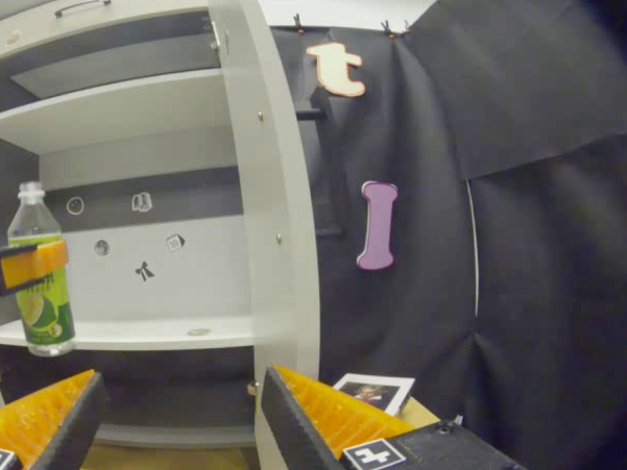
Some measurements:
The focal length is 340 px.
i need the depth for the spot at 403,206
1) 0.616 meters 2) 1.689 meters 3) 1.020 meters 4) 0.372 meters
3
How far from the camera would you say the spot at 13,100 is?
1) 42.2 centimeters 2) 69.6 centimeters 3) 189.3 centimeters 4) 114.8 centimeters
1
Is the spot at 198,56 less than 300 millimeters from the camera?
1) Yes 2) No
2
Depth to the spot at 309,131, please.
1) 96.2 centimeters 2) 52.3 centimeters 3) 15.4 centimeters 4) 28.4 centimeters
1
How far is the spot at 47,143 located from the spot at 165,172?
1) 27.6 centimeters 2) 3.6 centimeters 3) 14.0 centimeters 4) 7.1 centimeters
1
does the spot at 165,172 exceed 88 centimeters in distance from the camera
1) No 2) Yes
1
